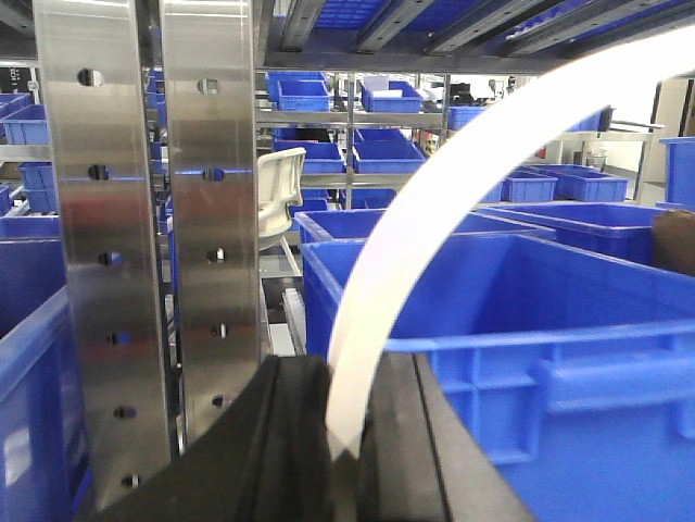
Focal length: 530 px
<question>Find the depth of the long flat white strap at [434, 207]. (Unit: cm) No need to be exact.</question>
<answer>The depth is 10cm.</answer>
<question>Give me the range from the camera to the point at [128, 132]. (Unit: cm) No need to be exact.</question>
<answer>The point at [128, 132] sits about 27cm away.</answer>
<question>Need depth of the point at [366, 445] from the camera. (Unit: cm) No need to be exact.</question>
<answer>The depth is 9cm.</answer>
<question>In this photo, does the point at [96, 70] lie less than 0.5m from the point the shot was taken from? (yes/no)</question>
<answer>Yes.</answer>
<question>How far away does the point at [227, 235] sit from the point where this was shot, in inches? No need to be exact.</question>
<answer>The point at [227, 235] sits about 12in away.</answer>
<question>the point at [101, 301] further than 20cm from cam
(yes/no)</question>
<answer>Yes.</answer>
